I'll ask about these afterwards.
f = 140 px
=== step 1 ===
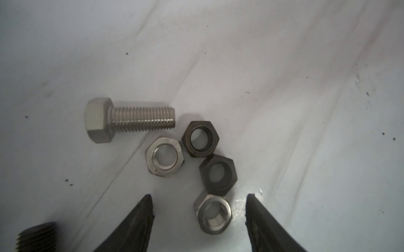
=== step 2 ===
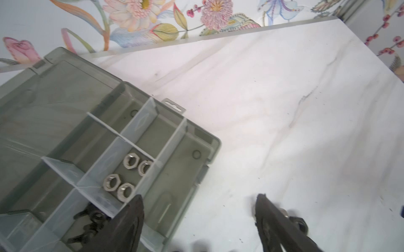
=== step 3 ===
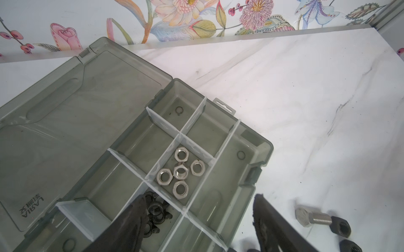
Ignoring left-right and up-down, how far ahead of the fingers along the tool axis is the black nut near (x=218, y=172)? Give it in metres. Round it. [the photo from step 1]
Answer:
0.02 m.
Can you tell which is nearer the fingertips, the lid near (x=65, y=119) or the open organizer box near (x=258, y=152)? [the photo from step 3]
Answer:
The open organizer box is closer.
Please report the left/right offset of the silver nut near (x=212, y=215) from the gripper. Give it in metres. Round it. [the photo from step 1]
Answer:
Something like 0.01 m right.
